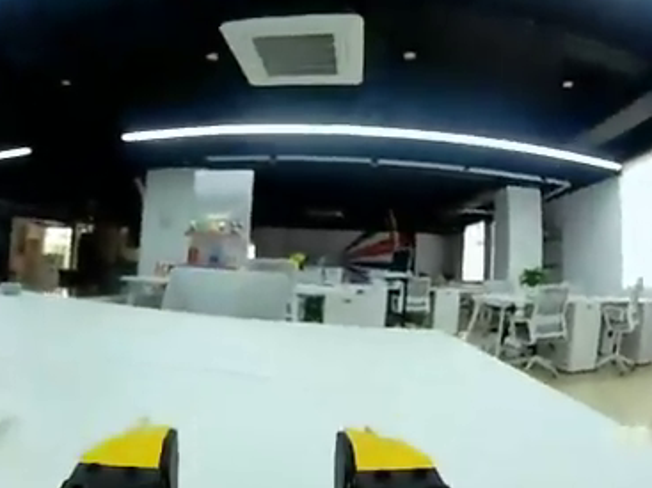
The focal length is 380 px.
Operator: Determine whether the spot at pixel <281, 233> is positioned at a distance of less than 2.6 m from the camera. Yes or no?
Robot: no
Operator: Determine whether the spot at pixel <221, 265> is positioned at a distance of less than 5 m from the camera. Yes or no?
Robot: yes
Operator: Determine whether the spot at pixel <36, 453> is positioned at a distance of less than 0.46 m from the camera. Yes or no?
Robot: yes
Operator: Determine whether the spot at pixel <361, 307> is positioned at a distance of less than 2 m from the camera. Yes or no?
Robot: no
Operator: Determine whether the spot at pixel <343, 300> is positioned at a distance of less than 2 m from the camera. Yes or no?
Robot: no
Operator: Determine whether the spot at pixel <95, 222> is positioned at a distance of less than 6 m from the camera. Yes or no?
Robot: yes
